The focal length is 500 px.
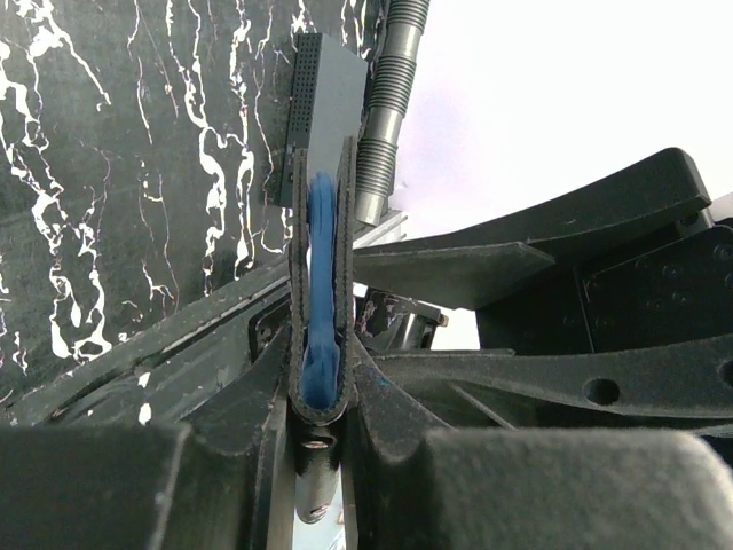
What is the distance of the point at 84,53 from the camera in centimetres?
26.5

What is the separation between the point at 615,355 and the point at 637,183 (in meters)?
0.061

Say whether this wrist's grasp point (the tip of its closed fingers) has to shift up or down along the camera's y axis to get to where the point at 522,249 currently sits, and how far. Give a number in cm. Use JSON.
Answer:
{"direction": "up", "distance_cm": 2.8}

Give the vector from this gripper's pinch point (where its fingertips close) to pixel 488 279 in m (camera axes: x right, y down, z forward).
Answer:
(0.062, -0.018, 0.047)

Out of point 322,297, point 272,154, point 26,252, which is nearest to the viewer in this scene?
point 322,297

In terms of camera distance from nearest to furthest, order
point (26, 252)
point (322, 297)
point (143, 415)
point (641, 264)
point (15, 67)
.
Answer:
point (322, 297), point (641, 264), point (15, 67), point (26, 252), point (143, 415)

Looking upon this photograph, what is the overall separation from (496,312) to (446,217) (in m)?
0.532

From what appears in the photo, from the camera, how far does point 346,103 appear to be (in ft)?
1.633

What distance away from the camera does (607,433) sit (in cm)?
3.4

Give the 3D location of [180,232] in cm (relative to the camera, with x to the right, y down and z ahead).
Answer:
(-13.9, -3.2, 36.0)

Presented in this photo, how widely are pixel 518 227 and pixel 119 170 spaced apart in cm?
24.7

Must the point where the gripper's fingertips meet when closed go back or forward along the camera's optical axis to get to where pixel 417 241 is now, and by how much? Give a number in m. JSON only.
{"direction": "forward", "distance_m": 0.034}

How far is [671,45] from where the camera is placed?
0.558 metres

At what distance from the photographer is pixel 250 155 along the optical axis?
0.416 meters

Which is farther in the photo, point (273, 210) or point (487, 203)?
point (487, 203)

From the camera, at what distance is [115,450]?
31 mm

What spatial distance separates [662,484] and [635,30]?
2.178 ft

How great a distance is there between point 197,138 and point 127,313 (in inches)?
5.39

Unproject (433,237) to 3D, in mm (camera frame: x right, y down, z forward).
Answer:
(24, -13, 182)

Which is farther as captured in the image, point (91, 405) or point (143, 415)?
point (143, 415)

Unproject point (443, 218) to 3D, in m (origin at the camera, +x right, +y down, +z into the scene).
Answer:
(0.112, -0.083, 0.737)

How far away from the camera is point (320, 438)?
0.094 metres

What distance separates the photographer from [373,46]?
1.916 feet

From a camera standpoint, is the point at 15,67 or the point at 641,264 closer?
the point at 641,264

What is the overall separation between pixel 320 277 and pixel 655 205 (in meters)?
0.124

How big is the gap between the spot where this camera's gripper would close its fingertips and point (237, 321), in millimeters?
320

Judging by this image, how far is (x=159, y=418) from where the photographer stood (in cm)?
38.1
